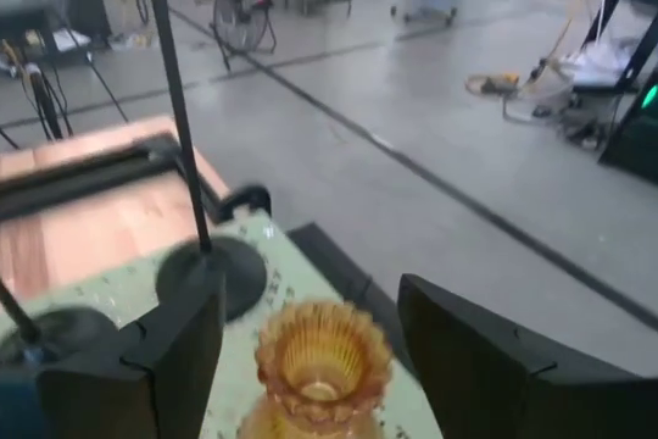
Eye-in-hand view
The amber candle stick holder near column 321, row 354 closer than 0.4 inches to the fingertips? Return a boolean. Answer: false
